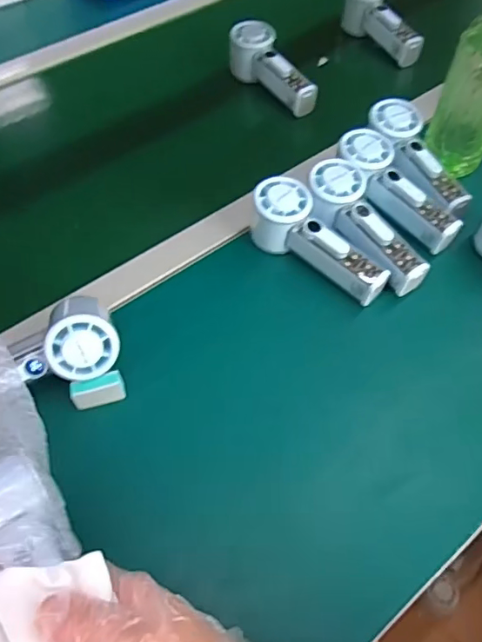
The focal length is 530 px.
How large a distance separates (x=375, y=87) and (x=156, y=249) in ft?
1.554

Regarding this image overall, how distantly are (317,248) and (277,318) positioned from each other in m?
0.093

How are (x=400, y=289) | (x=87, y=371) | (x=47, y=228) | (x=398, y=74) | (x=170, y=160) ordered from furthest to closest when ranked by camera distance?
1. (x=398, y=74)
2. (x=170, y=160)
3. (x=47, y=228)
4. (x=400, y=289)
5. (x=87, y=371)

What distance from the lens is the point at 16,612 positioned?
27.3cm

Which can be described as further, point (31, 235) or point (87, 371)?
point (31, 235)

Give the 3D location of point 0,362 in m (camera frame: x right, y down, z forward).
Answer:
(-0.191, 0.033, 0.419)

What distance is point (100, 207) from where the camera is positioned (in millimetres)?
609

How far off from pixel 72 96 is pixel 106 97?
1.68 inches

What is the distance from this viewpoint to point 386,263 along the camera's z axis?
0.499m

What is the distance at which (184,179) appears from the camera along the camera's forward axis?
664mm

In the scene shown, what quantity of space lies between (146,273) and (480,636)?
912 millimetres

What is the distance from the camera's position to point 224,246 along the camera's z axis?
561mm

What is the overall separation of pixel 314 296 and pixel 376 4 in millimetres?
480

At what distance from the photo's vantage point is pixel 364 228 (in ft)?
1.676

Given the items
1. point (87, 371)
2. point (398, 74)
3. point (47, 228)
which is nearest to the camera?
point (87, 371)

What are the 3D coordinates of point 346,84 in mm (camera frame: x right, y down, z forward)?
(158, -354, 789)

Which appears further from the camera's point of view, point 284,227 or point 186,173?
point 186,173

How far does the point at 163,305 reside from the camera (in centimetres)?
53.6

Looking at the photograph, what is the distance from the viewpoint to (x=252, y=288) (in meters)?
0.561

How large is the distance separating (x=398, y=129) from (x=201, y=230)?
0.241m

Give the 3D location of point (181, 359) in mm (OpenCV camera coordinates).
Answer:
(-61, 39, 539)

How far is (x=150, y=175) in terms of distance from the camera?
25.62 inches
